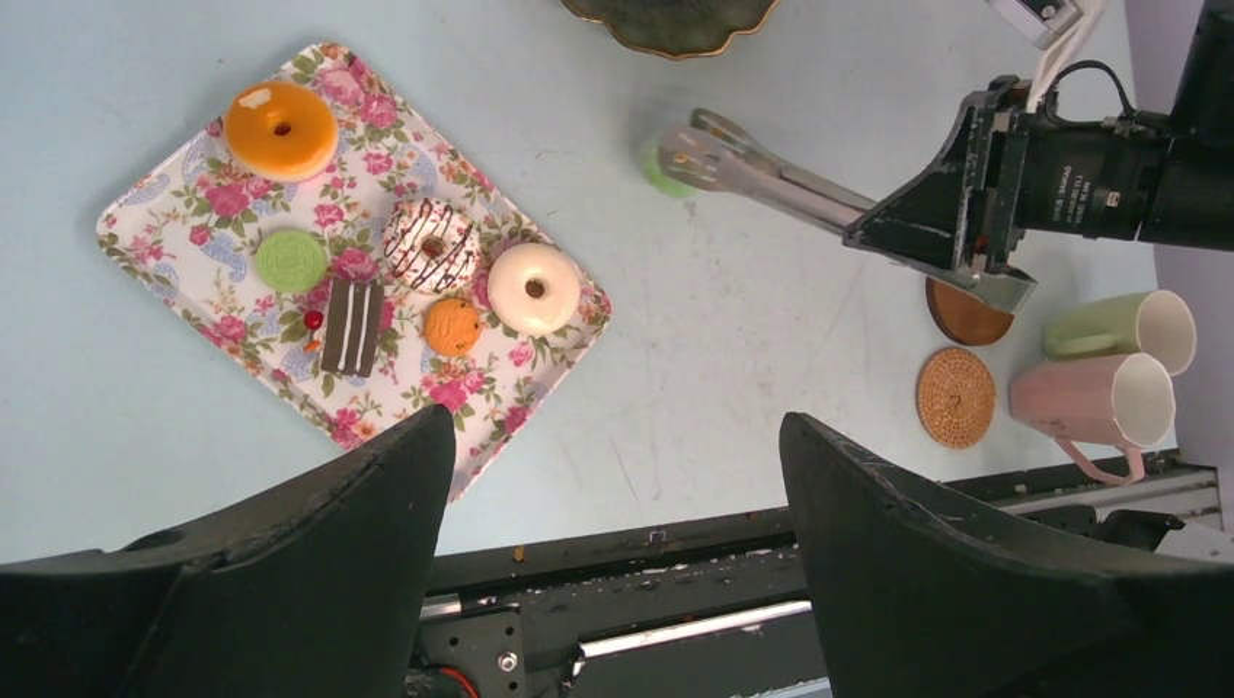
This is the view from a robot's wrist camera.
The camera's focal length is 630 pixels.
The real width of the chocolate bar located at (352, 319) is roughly 1.3 inches.
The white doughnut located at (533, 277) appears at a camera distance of 18.4 inches.
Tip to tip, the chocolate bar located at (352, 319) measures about 2.5 inches.
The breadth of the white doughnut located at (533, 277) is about 2.7 inches.
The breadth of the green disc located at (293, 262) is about 1.8 inches.
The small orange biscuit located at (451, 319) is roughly 1.6 inches across.
